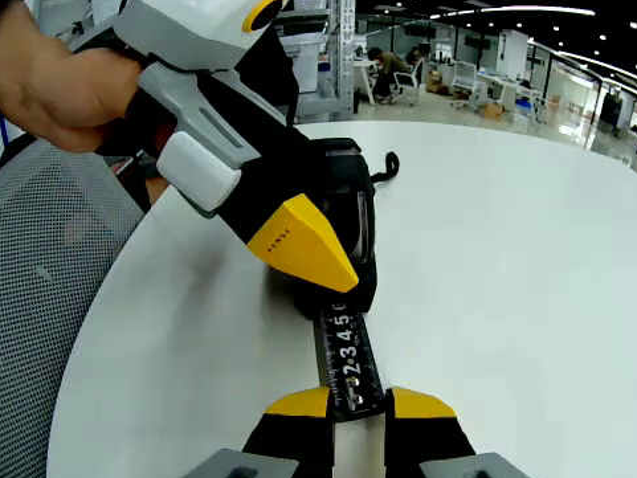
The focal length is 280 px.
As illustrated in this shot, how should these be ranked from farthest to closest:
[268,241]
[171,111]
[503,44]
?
[503,44] → [268,241] → [171,111]

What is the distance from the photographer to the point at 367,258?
14.7 centimetres

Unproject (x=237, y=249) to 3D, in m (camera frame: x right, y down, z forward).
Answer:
(-0.069, 0.008, 0.230)

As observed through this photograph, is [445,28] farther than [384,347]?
Yes

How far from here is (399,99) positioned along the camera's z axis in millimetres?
4048

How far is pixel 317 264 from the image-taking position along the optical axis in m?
0.125

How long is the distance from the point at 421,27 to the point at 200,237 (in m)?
6.469

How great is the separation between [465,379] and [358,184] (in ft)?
0.391

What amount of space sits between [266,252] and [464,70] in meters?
5.330

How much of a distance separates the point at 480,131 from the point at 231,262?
0.526 metres

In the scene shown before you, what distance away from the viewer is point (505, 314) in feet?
0.489

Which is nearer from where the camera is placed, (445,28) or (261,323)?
(261,323)

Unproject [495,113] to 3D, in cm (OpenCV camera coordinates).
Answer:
(269.0, -204.3, 343.4)

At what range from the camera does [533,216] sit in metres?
0.230

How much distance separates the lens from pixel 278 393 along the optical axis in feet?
0.430

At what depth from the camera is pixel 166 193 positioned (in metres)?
0.338

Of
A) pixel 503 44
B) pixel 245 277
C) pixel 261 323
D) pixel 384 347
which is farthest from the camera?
pixel 503 44

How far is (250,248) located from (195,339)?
88 millimetres

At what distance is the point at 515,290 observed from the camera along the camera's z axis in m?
0.162

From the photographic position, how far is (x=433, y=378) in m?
0.126

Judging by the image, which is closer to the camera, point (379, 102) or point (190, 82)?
point (190, 82)

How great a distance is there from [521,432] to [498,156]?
0.405 m

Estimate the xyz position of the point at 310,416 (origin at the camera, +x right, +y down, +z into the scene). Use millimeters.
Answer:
(-5, 57, 79)
